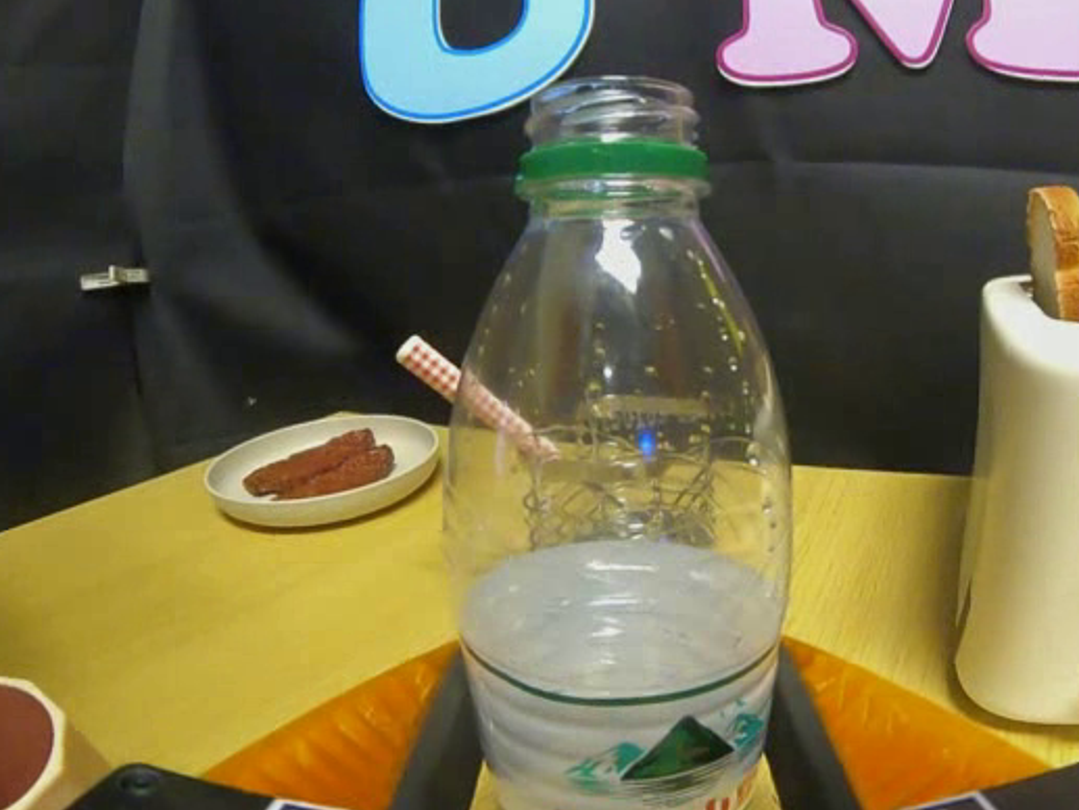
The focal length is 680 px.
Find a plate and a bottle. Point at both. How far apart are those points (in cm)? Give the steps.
Plate: pixel (401, 433), depth: about 58.2 cm
Bottle: pixel (614, 458), depth: about 9.7 cm
Gap across the image: about 20.4 cm
Depth gap = 58.2 - 9.7 = 48.5 cm
Total distance = sqrt(gap across the image^2 + depth gap^2) = sqrt(20.4^2 + 48.5^2) = 52.6 cm
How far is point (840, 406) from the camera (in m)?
0.53
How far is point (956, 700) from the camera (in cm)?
19.2
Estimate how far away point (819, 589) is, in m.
0.29
